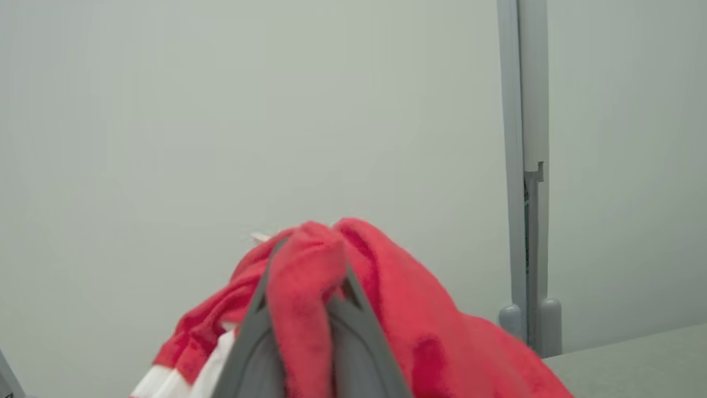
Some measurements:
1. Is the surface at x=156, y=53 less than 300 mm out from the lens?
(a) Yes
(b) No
(b)
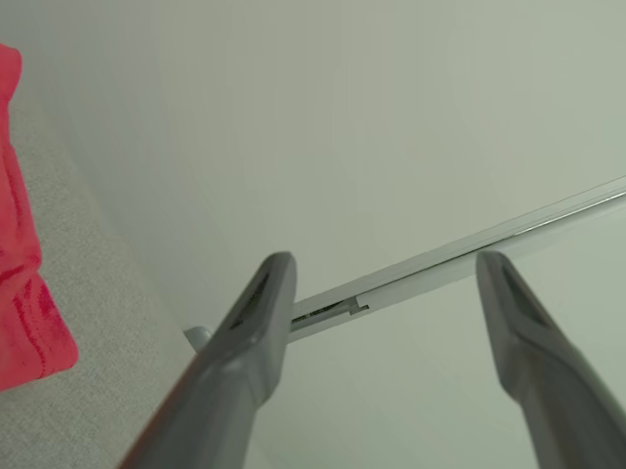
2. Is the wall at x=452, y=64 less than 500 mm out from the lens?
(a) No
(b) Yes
(a)
